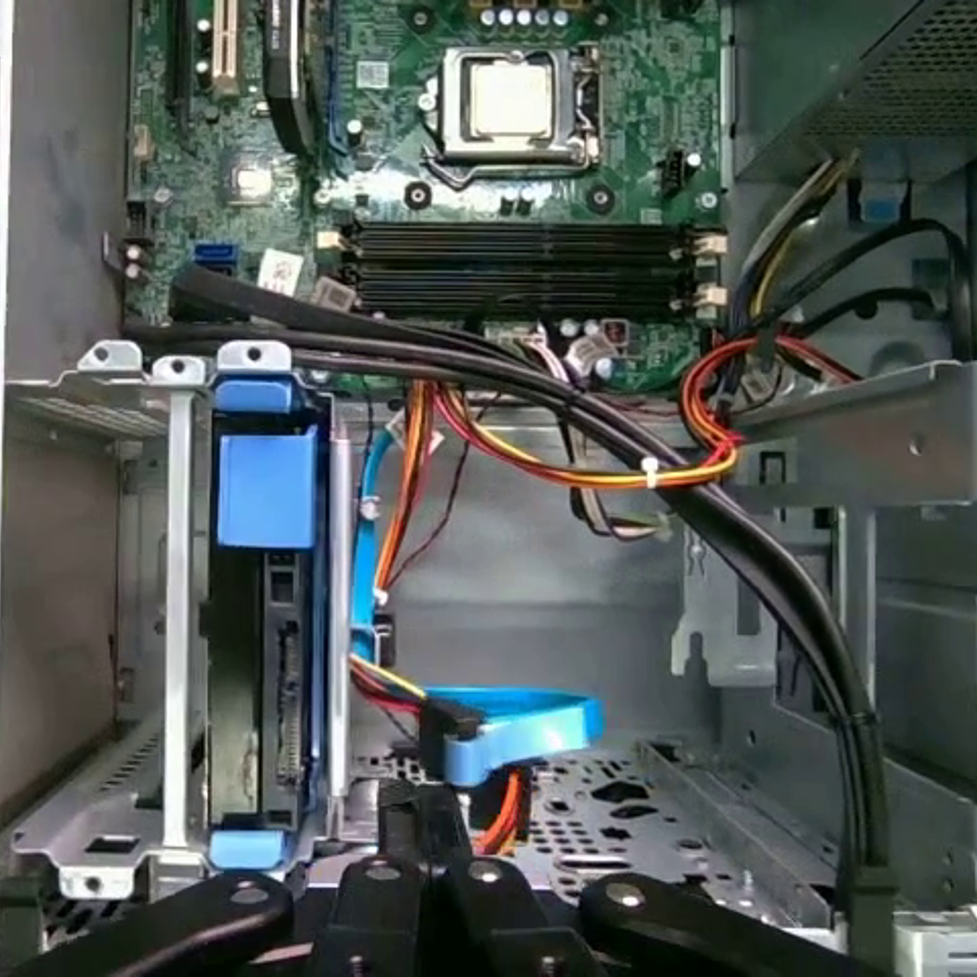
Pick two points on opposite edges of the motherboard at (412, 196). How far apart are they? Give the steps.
Actual size ≈ 24.3 cm
Endpoints: (129, 196), (721, 196)
Apparent size = 721 - 129 = 592 px
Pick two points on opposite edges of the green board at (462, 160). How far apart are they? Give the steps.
Actual size ≈ 24.3 cm
Endpoints: (131, 160), (719, 160)
Apparent size = 719 - 131 = 588 px
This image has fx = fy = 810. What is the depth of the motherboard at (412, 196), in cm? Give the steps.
Distance = focal length · actual size / apparent size = 810 · 24.3 / 592 = 33.2 cm
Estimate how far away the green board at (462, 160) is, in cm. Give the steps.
Distance = focal length · actual size / apparent size = 810 · 24.3 / 588 = 33.5 cm
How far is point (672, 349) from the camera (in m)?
0.33
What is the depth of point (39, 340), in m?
0.26
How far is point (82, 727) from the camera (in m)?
0.28
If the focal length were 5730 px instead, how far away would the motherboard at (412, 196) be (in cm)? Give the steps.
Distance = focal length · actual size / apparent size = 5730 · 24.3 / 592 = 235.2 cm
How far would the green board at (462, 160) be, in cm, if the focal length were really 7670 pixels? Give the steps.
Distance = focal length · actual size / apparent size = 7670 · 24.3 / 588 = 317.0 cm
